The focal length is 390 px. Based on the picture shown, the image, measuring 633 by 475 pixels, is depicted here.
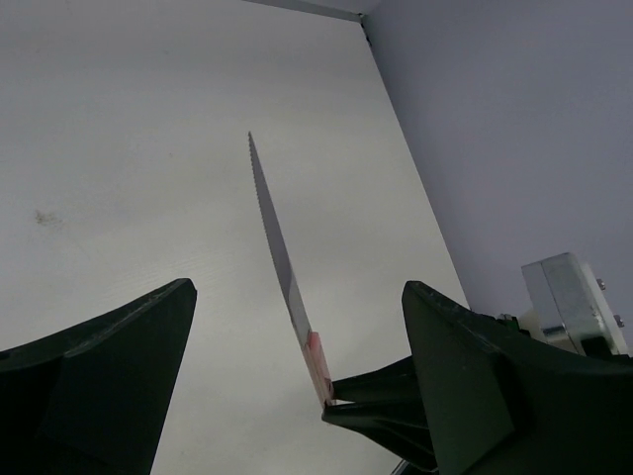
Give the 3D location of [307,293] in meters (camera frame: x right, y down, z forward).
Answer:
(-0.007, 0.064, 0.501)

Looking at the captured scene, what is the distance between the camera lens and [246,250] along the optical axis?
1.501 feet

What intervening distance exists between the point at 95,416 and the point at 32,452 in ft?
0.053

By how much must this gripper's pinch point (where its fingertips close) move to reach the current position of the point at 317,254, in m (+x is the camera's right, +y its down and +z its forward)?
(0.013, -0.002, 0.379)

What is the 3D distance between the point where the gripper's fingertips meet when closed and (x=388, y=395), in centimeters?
13.0

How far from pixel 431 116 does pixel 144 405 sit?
2.504 feet

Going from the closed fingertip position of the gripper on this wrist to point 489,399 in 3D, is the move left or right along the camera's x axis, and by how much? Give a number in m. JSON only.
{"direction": "right", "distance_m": 0.042}

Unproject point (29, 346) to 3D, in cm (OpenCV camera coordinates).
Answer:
(-6.2, 2.3, 8.3)

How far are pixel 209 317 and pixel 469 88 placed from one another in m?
0.603

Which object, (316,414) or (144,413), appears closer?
(144,413)

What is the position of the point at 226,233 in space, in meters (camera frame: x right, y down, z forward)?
(-0.100, -0.012, 0.446)

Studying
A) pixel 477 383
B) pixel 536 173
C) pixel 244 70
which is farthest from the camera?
pixel 536 173

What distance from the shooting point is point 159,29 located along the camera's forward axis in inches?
17.78

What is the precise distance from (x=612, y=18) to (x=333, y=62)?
0.406 m

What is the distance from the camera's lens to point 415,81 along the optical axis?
756mm

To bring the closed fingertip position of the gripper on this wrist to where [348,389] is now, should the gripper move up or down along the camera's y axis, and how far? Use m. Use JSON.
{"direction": "down", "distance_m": 0.080}

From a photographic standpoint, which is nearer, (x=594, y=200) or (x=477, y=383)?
(x=477, y=383)

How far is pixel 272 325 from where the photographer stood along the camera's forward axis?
0.456 meters

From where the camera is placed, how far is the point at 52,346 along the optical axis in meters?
0.081

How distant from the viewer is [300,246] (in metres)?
0.512

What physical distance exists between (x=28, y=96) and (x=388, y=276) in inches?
19.67

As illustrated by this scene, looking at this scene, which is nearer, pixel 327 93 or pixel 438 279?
pixel 327 93

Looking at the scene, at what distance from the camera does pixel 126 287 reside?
14.23 inches

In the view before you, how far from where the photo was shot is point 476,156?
719 millimetres

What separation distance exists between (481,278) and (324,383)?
633 mm

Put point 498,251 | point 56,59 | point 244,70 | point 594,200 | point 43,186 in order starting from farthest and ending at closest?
point 498,251, point 594,200, point 244,70, point 56,59, point 43,186

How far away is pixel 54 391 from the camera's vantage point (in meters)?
0.070
